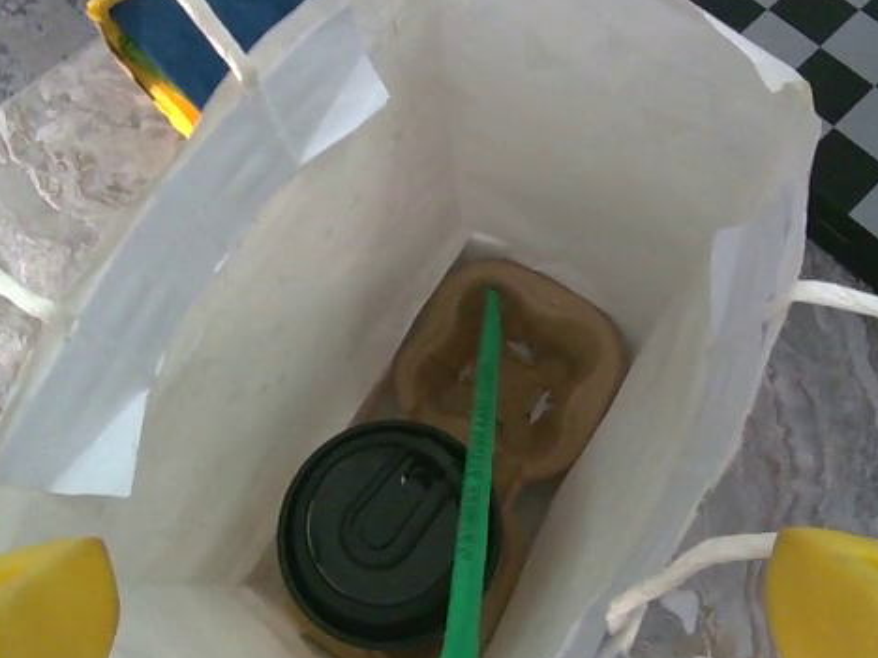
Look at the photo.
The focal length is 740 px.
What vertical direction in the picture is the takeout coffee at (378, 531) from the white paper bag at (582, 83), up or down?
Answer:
Down.
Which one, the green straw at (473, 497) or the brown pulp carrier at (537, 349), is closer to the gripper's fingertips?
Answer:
The green straw.
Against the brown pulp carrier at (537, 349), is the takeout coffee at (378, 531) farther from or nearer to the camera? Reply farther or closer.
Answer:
Closer.
